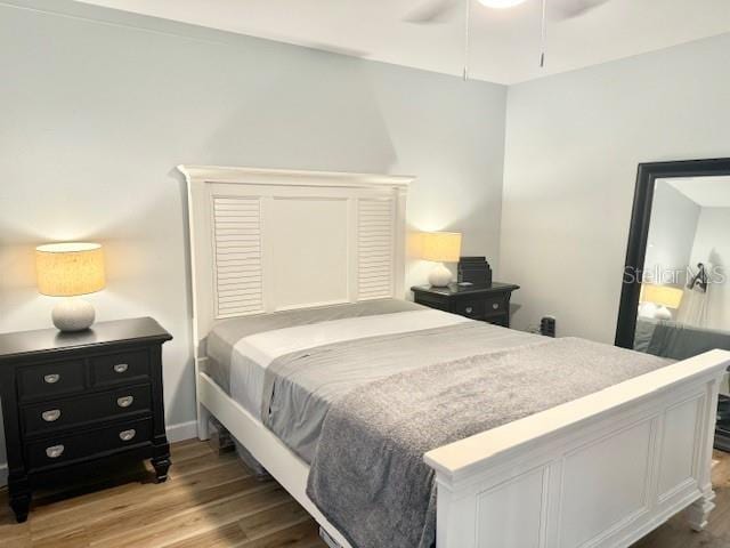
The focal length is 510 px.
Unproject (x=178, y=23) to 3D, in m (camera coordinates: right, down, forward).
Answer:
(-1.03, -1.38, 2.81)

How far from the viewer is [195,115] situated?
2.92 meters

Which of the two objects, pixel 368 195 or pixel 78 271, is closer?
pixel 78 271

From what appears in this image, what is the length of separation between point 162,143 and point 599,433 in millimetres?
2549

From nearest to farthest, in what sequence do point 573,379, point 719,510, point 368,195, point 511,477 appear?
point 511,477, point 573,379, point 719,510, point 368,195

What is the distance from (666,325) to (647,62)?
68.4 inches

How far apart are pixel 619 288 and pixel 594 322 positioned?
330 millimetres

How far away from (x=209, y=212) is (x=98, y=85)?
84 centimetres

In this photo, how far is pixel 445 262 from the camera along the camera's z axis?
12.6ft

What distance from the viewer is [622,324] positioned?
3576 millimetres

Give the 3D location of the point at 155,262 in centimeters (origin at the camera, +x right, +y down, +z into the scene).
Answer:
(-119, -7, 290)

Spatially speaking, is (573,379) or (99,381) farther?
(99,381)

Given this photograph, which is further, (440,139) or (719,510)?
(440,139)

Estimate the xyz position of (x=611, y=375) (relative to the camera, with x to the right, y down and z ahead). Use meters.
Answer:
(0.99, 0.41, 2.05)

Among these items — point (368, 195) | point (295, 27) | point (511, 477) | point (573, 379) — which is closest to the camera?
point (511, 477)

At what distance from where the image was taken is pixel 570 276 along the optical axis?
3.96 meters

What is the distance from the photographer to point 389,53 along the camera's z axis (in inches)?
132

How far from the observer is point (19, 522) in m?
2.26

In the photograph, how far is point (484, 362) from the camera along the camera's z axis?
2209mm

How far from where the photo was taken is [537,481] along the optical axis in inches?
58.9

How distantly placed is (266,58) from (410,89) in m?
1.13

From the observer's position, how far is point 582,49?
3289mm

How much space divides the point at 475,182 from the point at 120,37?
274 cm
